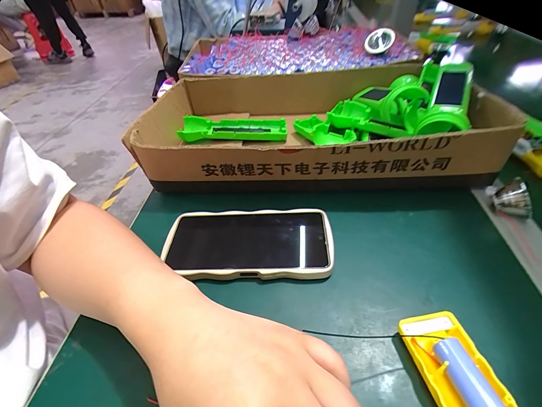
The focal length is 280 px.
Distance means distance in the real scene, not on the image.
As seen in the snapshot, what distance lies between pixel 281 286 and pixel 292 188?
0.406 feet

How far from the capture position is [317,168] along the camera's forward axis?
312 mm

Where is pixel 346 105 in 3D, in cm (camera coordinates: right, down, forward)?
(10.9, -14.1, 39.9)

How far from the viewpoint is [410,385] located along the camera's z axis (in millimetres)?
195

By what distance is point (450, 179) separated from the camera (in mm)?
312

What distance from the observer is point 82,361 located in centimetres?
22.1

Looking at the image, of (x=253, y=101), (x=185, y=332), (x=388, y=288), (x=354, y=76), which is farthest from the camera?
(x=253, y=101)

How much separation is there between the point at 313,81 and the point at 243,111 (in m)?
0.132

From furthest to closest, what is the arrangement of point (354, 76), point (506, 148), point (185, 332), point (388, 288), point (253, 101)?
point (253, 101) > point (354, 76) > point (506, 148) > point (388, 288) > point (185, 332)

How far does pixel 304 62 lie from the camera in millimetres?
513

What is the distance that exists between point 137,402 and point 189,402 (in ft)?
0.351

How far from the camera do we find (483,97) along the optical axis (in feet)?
1.064

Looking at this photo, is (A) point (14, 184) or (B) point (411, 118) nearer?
(A) point (14, 184)

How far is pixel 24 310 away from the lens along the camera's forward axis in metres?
0.259

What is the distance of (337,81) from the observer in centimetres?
43.5

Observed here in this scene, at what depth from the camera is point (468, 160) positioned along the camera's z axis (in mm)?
291

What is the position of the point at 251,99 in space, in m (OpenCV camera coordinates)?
(-0.033, -0.179, 0.479)

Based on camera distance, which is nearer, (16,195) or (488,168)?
(16,195)

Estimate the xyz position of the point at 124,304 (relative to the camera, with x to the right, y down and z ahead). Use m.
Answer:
(-0.092, 0.064, 0.175)

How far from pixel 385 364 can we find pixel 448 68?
1.180ft

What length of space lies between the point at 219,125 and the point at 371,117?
230 millimetres

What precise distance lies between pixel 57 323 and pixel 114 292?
0.199 m
